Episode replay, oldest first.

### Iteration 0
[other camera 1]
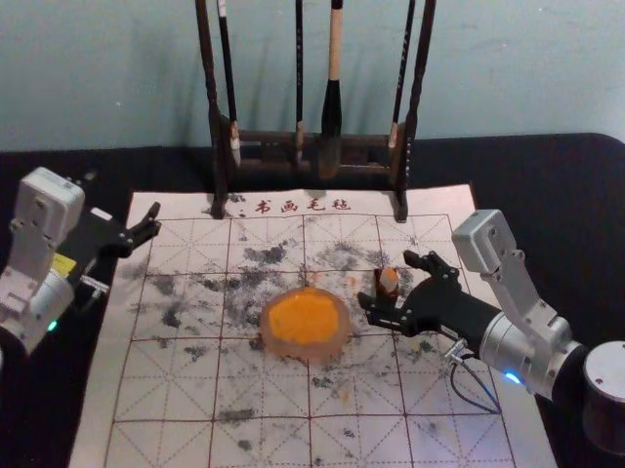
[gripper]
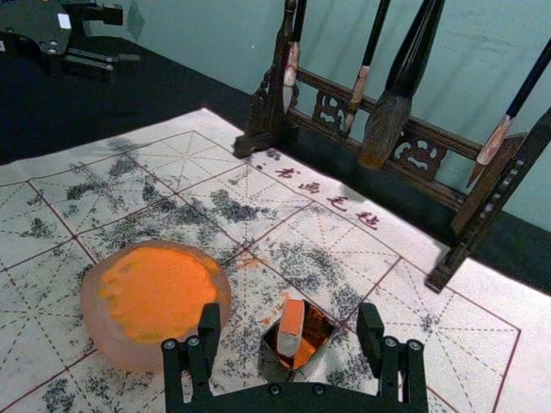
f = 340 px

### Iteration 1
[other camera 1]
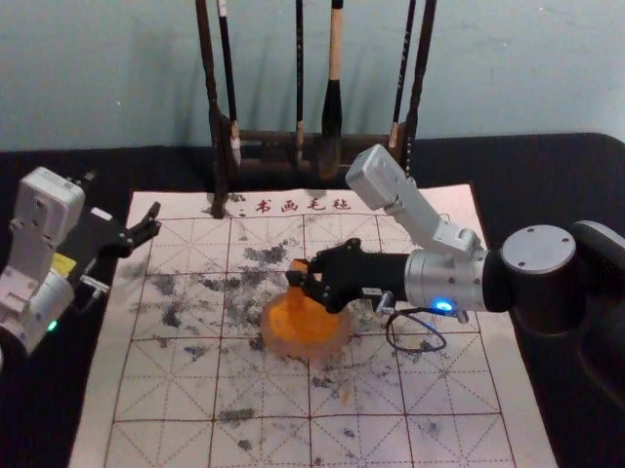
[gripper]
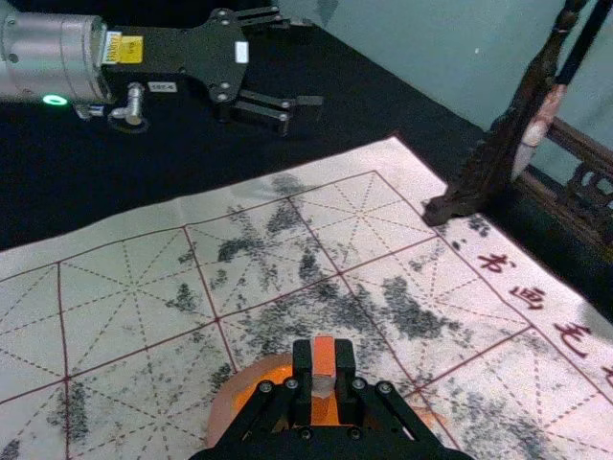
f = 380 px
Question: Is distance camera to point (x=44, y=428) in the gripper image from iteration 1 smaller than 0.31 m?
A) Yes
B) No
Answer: A

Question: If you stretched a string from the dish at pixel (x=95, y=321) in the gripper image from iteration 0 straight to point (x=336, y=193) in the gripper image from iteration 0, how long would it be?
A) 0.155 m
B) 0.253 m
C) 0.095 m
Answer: B

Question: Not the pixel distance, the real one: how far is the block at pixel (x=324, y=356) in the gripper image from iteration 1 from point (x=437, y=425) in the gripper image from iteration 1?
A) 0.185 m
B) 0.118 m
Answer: B

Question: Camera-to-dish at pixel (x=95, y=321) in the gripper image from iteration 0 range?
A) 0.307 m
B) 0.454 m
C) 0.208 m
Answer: C

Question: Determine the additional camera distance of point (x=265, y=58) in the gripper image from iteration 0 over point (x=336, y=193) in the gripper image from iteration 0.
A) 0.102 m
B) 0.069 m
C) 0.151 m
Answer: C

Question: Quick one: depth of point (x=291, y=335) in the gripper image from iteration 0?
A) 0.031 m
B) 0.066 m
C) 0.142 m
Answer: C

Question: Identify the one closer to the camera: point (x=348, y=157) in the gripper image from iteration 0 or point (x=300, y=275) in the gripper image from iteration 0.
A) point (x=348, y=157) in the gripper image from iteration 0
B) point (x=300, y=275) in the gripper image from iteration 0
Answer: B

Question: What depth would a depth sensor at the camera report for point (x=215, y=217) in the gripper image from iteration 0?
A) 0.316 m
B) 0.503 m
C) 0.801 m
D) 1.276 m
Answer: A

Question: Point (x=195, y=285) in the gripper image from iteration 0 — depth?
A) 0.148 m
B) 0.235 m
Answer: B

